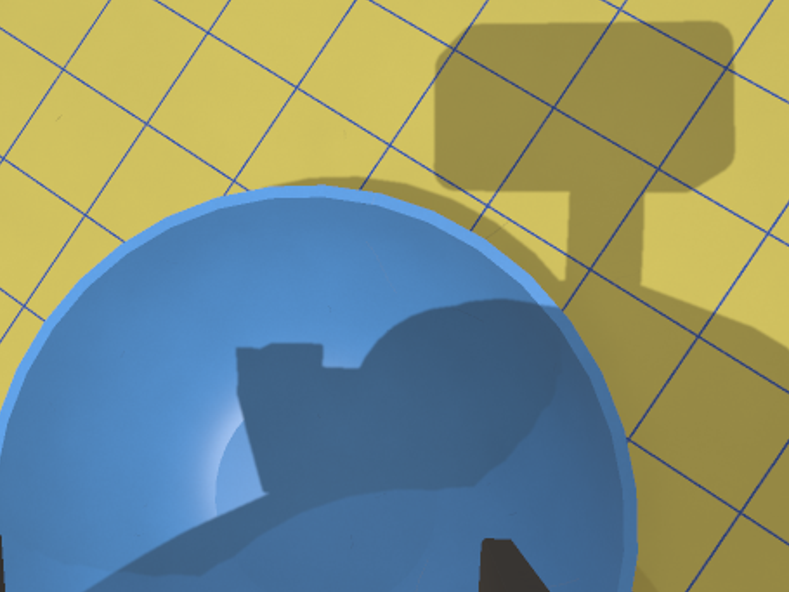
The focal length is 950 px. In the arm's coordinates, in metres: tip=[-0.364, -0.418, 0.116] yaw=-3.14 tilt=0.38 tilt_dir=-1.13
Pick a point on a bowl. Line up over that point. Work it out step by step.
Bowl: pixel (299, 476)
Spot straight below the gripper: (362, 496)
Error right in the image ~ -0.019 m
Error up in the image ~ 0.005 m
Image right, in the arm's axes = (cos(yaw), sin(yaw)) = (cos(-3.14), sin(-3.14)) = (-1.000, -0.002)
Image up, in the arm's axes = (-sin(yaw), cos(yaw)) = (0.002, -1.000)
Move = error right * image right + error up * image up = -0.019 * (-1.000, -0.002) + 0.005 * (0.002, -1.000) = (0.019, -0.005) m
Target = tip + move = (-0.364, -0.418) + (0.019, -0.005) = (-0.345, -0.423) m
Distance to move = sqrt(0.019**2 + (-0.005)**2) = 0.01965 m
Lined up before the move (within 0.02 m)? 0.01965 < 0.02, so yes
